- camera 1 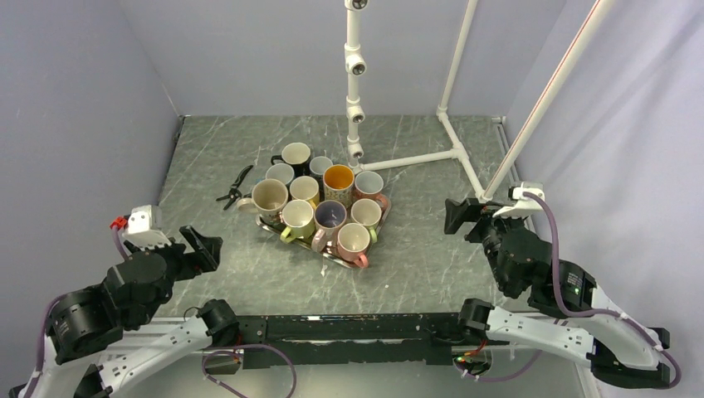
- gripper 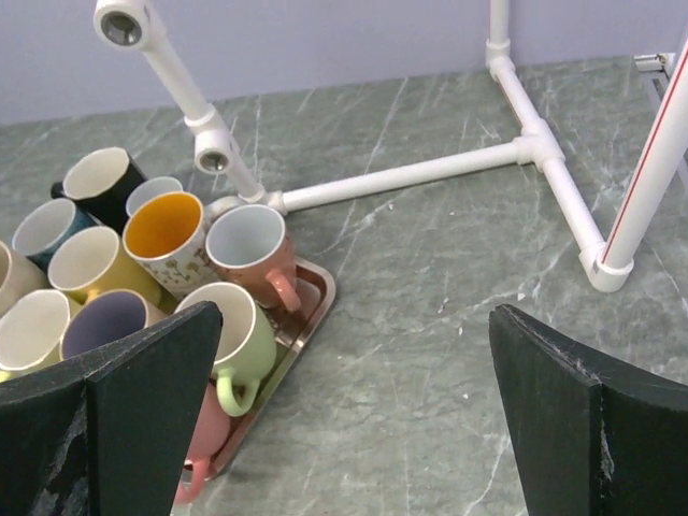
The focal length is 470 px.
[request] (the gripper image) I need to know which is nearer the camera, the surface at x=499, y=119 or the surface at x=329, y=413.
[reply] The surface at x=329, y=413, by the look of it.
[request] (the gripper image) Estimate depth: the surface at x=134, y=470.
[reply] The camera is 4.0 inches from the surface at x=134, y=470.
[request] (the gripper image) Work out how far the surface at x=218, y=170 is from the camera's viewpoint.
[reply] Close to 19.4 inches.
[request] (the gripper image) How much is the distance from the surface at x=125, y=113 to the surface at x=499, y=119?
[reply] They're about 24.9 inches apart.
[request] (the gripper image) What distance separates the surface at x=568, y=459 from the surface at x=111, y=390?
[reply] Roughly 3.5 inches in a straight line.
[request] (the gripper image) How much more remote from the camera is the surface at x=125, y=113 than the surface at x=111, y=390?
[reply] The surface at x=125, y=113 sits 29.1 inches further back.
